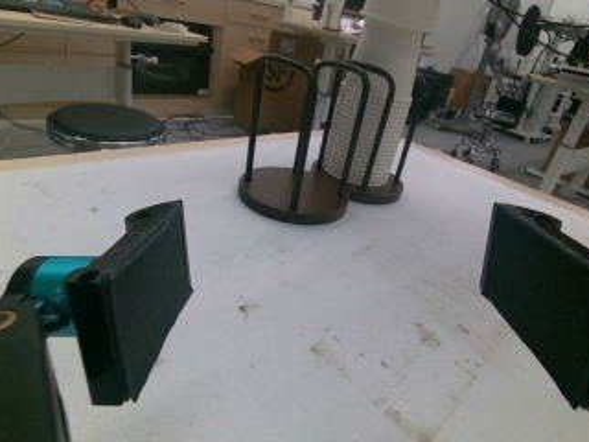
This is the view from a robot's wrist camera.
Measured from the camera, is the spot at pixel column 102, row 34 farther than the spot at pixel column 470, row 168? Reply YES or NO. YES.
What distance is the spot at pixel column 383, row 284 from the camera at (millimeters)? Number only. 294
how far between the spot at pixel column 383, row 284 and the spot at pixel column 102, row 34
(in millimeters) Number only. 1392
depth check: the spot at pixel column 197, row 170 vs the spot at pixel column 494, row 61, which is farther spot at pixel column 494, row 61
